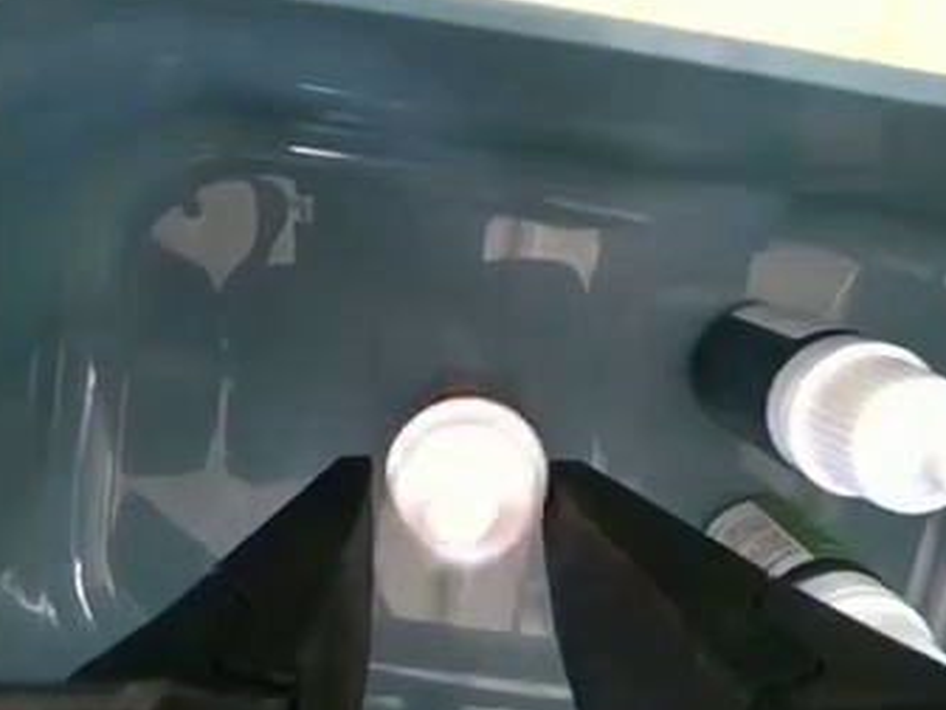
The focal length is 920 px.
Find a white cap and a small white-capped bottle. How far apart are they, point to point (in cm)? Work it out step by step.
White cap: pixel (877, 424), depth ~ 9.2 cm
Small white-capped bottle: pixel (758, 528), depth ~ 12.7 cm
Gap in the image plane ~ 1.7 cm
Depth gap = 12.7 - 9.2 = 3.5 cm
Distance = sqrt(gap in the image plane**2 + depth gap**2) = sqrt(1.7**2 + 3.5**2) = 3.9 cm
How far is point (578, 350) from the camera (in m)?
0.13
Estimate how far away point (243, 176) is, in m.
0.12
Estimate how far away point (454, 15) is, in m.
0.07
